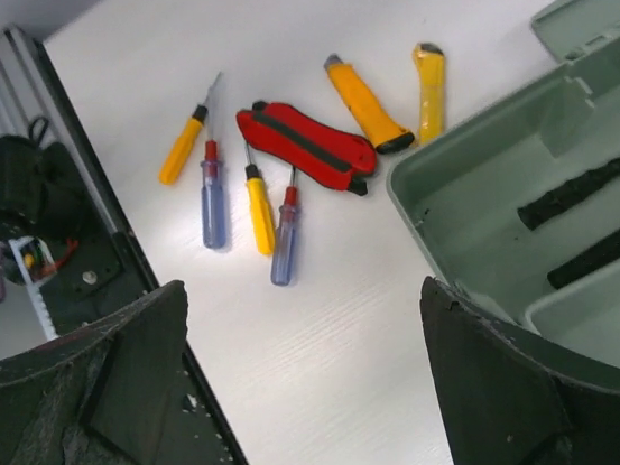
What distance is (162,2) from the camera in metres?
0.56

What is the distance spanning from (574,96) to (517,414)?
329 mm

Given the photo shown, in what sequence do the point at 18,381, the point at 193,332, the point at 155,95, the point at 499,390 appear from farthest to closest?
the point at 155,95 > the point at 193,332 > the point at 499,390 > the point at 18,381

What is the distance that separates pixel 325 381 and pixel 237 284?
0.438 feet

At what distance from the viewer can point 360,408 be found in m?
0.41

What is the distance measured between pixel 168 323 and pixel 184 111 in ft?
1.44

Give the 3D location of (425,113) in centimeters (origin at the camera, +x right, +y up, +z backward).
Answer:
(11.7, 12.0, -44.1)

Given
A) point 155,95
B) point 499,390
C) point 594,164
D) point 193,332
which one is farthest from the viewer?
point 155,95

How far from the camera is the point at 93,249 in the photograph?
1.634 ft

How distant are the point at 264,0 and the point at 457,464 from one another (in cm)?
54.4

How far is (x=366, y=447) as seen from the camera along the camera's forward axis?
0.40 metres

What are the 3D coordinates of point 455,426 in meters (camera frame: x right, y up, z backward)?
(0.038, -0.051, -0.115)

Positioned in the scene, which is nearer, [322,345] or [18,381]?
[18,381]

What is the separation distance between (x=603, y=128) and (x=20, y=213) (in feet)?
1.80

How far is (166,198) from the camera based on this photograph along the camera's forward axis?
1.644ft

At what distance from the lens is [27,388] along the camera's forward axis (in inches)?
2.61

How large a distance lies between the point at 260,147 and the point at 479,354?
1.308ft

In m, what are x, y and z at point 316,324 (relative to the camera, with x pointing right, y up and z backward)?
(0.007, -0.091, -0.434)

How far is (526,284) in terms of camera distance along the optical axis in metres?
0.40

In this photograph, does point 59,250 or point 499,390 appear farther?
point 59,250

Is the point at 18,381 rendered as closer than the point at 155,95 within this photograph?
Yes

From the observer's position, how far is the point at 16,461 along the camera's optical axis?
63 millimetres

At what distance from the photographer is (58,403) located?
7.3 centimetres
